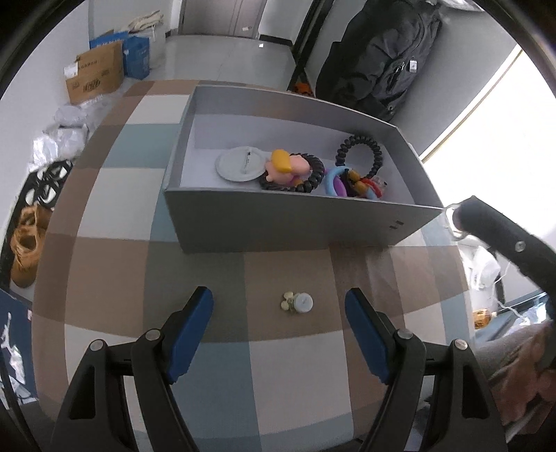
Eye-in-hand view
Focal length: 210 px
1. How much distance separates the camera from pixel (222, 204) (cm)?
Approximately 8.6 cm.
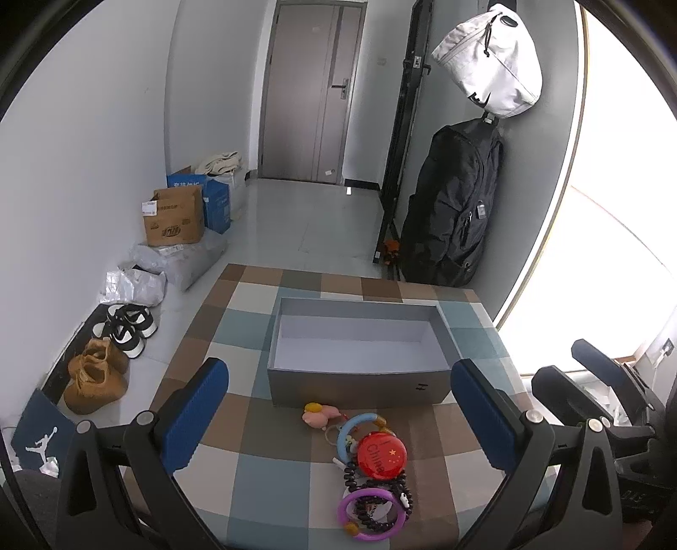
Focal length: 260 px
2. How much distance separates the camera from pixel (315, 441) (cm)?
Approximately 20.4 cm.
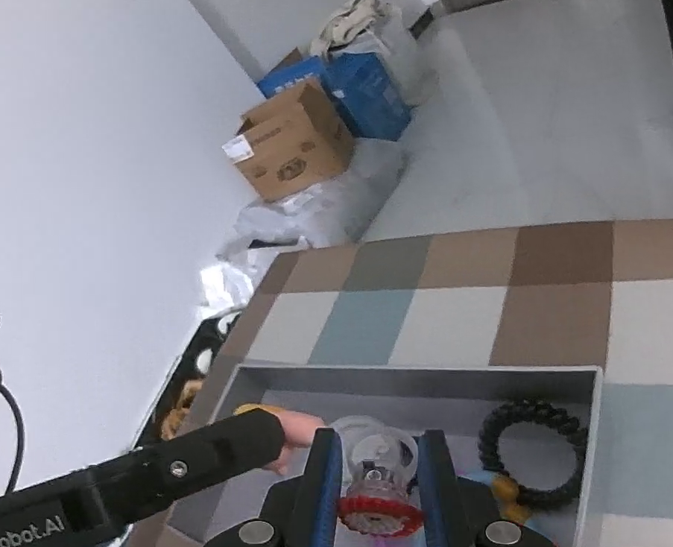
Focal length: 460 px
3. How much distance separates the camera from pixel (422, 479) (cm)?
Approximately 9.8 cm.
